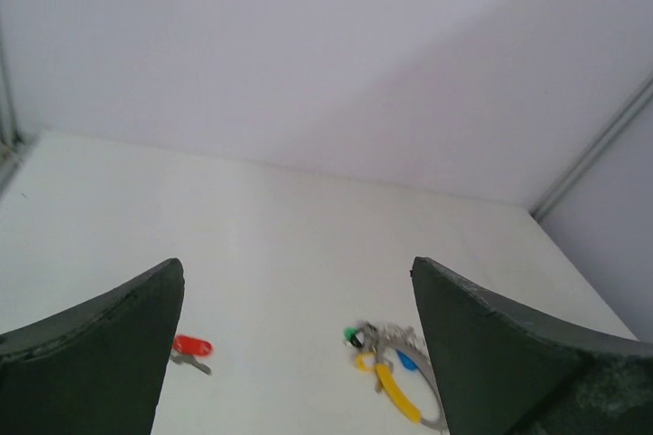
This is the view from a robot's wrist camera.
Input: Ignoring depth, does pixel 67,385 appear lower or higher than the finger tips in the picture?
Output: Pixel 67,385 is lower in the picture.
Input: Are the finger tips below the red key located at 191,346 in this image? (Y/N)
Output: N.
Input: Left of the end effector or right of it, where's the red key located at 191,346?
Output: Going by the photo, left.
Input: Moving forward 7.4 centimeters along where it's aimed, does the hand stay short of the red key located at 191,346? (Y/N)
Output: Y
